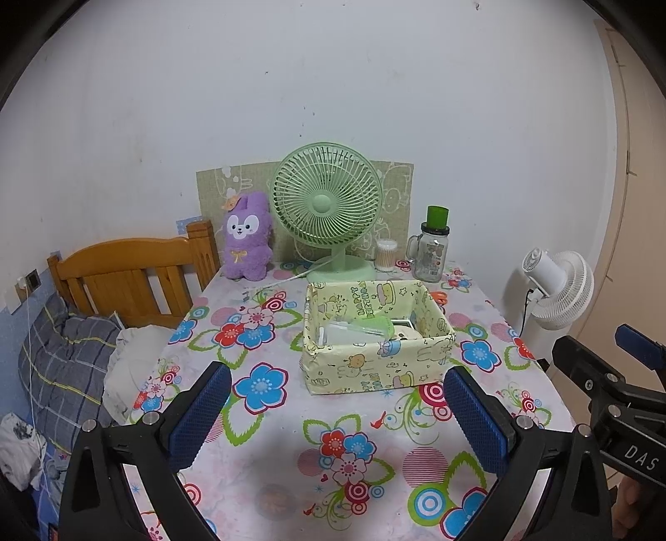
Q1. Check whether the distance from the camera to the spot at (242,359) exceeds 200 millimeters.
A1. Yes

Q2. The spot at (271,147) vs the spot at (329,186): is the first one nearer the camera?
A2. No

Q3. Which one is more distant from the lens: the spot at (325,184) or the spot at (494,166)? Use a full sentence.
A3. Of the spot at (325,184) and the spot at (494,166), the camera is farther from the spot at (494,166).

Q4. Not the pixel distance, the real one: how far is the spot at (494,166) from the spot at (325,184) in millimetres? Roughly is fine. Use a full sentence.
A4. The distance of the spot at (494,166) from the spot at (325,184) is about 566 millimeters.

Q5. Say whether the spot at (412,435) is located less than 400 millimeters from the camera that shot this.
A5. Yes

Q6. Where along the depth axis is the spot at (483,343), counting from the camera in millimetres? Roughly is fine. Use a full sentence.
A6. In camera coordinates, the spot at (483,343) has a depth of 422 millimeters.

